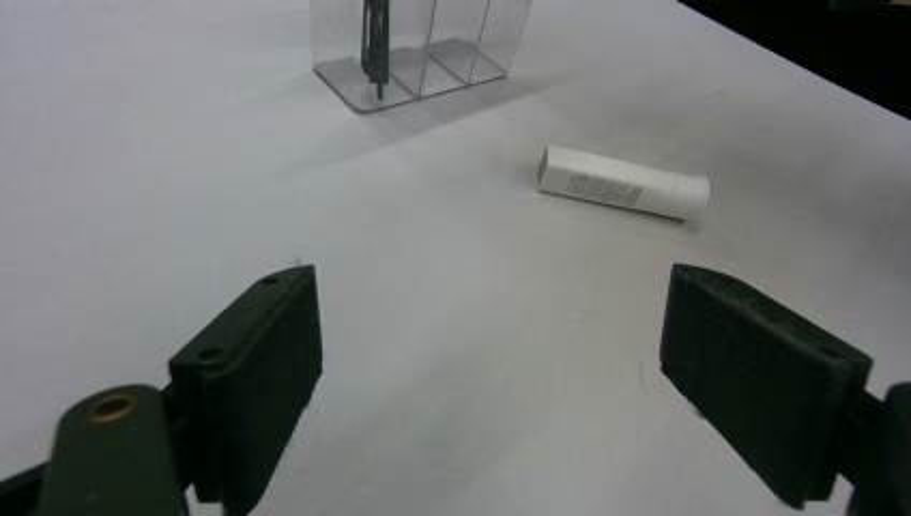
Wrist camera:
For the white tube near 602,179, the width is 2 cm.
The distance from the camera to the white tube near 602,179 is 25 cm.
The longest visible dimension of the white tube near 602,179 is 9 cm.
